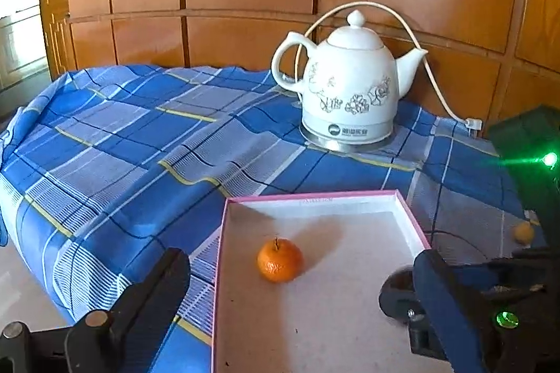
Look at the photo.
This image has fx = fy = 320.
Q1. How much distance separates the camera from the orange located at column 278, row 259? Roughly is fine. Write numbers in words.
A1. Two hundred sixty-one millimetres

Q2. How broad is the orange located at column 278, row 259? Roughly is fine. Write numbers in words.
A2. Thirty-nine millimetres

